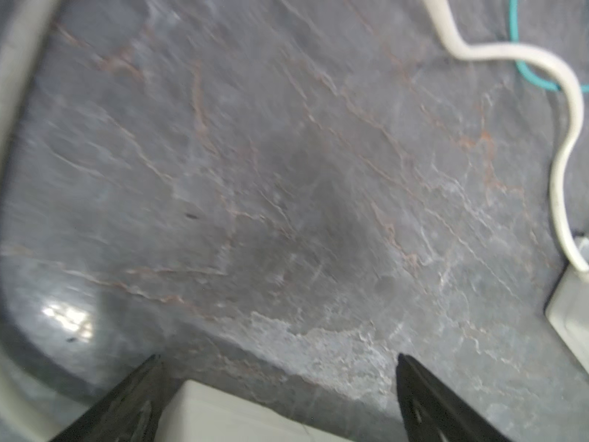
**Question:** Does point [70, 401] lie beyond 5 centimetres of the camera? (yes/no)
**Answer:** Yes

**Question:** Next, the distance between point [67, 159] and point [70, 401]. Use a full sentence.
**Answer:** The Euclidean distance from point [67, 159] to point [70, 401] measures 8.0 centimetres.

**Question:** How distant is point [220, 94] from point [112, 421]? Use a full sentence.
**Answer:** The distance of point [112, 421] from point [220, 94] is about 10.2 centimetres.

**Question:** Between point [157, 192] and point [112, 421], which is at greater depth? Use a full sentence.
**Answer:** Comparing point [157, 192] with point [112, 421], the object at greater depth is point [157, 192].

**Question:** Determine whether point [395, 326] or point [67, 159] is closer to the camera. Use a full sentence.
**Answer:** For point [395, 326] versus point [67, 159], closer to the camera is point [67, 159].

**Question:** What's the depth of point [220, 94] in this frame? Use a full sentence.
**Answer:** Point [220, 94] sits 9.4 centimetres from the camera.

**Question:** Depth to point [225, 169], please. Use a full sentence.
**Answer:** The depth of point [225, 169] is 9.7 centimetres.

